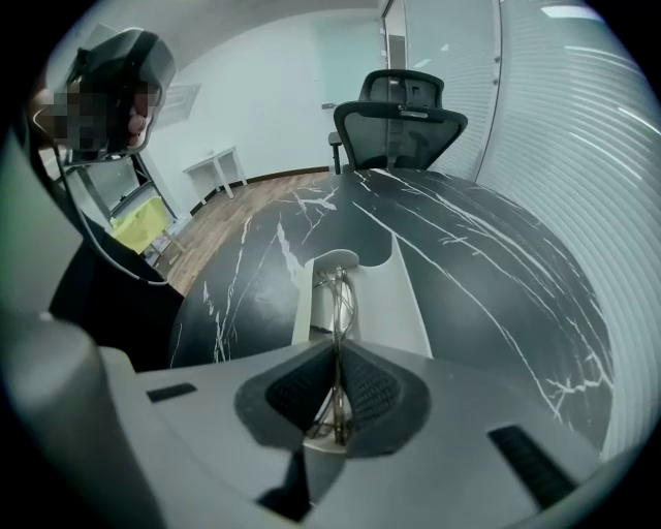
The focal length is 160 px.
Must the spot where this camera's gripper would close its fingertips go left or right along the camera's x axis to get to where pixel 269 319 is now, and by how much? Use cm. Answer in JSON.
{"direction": "left", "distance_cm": 6.1}

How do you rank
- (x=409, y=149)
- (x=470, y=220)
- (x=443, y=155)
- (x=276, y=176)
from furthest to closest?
1. (x=276, y=176)
2. (x=443, y=155)
3. (x=409, y=149)
4. (x=470, y=220)

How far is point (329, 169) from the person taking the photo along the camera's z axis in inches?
90.41

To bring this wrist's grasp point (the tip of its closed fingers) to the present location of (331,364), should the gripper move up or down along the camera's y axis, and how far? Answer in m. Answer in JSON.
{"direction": "down", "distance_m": 0.018}

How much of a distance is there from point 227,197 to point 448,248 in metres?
2.95

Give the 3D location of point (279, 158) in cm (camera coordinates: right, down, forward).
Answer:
(-88.7, -166.5, 214.1)

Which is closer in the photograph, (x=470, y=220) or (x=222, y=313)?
(x=222, y=313)

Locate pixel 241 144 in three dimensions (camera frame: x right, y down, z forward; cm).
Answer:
(-150.3, -190.2, 191.3)

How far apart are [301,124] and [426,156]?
2140 mm

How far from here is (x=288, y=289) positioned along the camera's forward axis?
0.557 feet

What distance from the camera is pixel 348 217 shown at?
246mm

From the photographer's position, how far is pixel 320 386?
0.08m

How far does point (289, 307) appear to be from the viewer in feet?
0.51

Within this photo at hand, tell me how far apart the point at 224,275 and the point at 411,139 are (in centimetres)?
74.0

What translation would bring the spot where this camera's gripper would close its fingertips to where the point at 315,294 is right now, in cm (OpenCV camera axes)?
(-1.3, -2.0, 5.2)

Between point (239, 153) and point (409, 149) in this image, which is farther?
point (239, 153)

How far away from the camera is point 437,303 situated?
141 mm

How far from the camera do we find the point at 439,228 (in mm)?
211

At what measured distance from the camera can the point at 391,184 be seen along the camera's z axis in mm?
319

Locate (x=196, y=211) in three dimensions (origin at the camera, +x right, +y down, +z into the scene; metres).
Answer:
(-2.320, -0.863, 2.037)

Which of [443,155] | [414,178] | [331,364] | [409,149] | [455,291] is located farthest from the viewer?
[443,155]

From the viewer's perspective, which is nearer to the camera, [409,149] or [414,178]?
[414,178]

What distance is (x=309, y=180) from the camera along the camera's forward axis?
2.17m

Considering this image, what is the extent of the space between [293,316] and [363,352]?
3.43 inches

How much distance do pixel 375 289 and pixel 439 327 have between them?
0.07m

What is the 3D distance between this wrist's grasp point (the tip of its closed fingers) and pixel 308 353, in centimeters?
2.4

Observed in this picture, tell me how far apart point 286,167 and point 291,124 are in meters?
0.68
